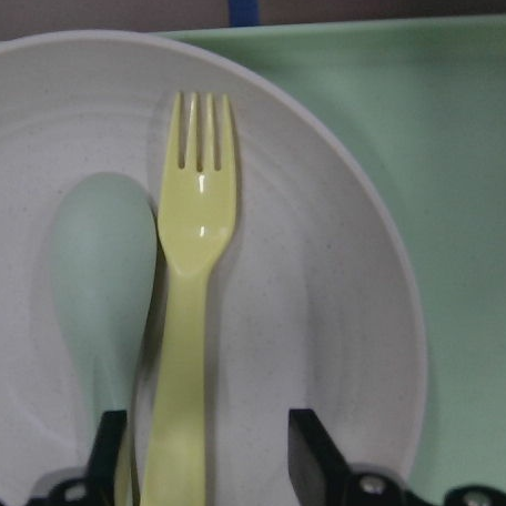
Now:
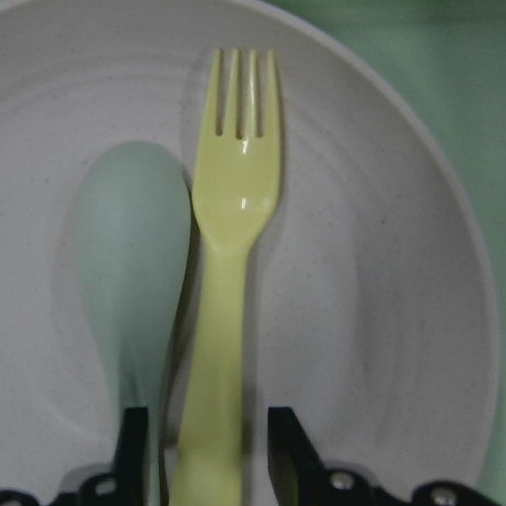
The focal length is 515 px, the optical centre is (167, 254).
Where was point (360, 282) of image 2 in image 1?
[309, 300]
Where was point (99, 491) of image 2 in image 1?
[68, 496]
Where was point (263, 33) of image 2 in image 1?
[217, 80]
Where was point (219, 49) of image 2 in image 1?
[179, 91]
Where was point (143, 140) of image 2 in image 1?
[113, 172]
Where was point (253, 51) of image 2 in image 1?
[210, 95]
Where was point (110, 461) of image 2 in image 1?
[84, 465]
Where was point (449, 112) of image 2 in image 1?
[389, 145]
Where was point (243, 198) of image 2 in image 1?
[202, 226]
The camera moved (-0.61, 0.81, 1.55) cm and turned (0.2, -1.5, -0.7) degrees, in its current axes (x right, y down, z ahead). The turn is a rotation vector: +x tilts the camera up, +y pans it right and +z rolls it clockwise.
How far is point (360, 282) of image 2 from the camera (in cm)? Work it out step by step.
Same point in image 1: (309, 300)
Lens distortion: small
Without the rotation = (309, 300) rotated by (-0.2, 1.5, 0.7) degrees = (323, 304)
Shift in x = 323 - 360 = -37 px
Pixels from centre = 323 - 167 = 156 px
Depth = (focal length * move right - pixels from centre * move ahead) / shift = (515 * (-0.61) - 156 * 1.55) / (-37) = (-314.15 - 241.8) / (-37) = -555.95 / (-37) = 15.0 cm
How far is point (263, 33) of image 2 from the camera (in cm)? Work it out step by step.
Same point in image 1: (217, 80)
Lens distortion: small
Without the rotation = (217, 80) rotated by (-0.2, 1.5, 0.7) degrees = (233, 82)
Shift in y = 82 - 33 = 49 px
Pixels from centre = 82 - 254 = -172 px
Depth = (focal length * move down - pixels from centre * move ahead) / shift = (515 * 0.81 - (-172) * 1.55) / 49 = (417.15 - (-266.6)) / 49 = 683.75 / 49 = 14.0 cm
